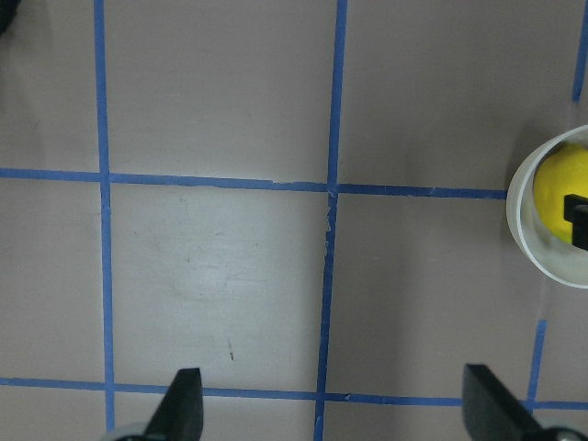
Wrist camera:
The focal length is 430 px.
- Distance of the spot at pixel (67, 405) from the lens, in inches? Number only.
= 19.4
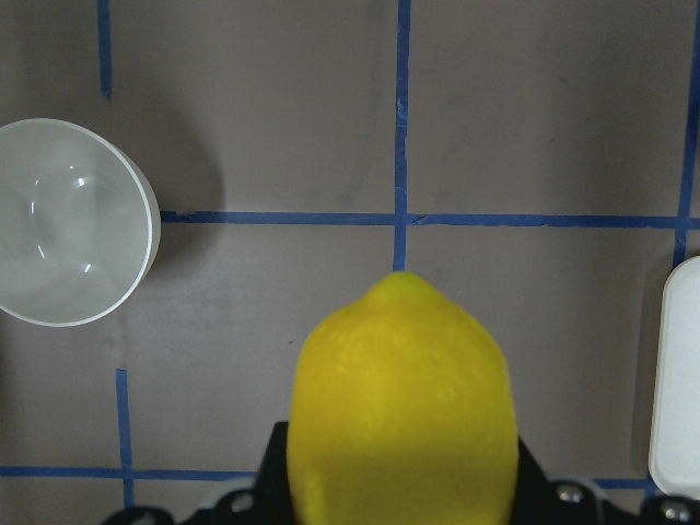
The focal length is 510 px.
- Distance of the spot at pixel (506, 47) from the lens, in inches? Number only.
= 16.1
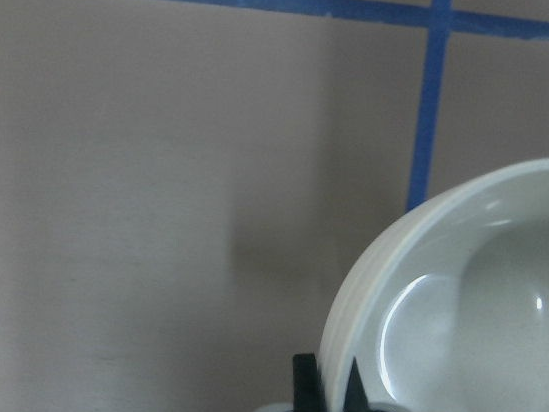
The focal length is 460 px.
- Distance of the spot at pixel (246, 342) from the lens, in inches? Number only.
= 9.2
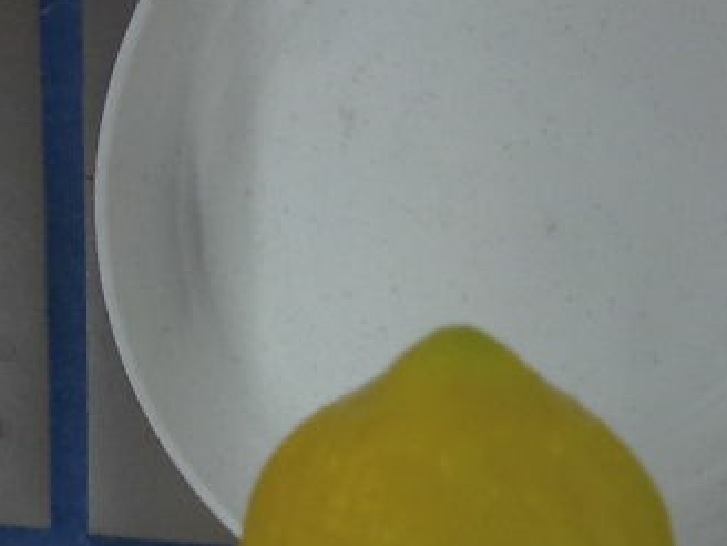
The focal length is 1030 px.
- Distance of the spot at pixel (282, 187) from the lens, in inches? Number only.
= 9.4
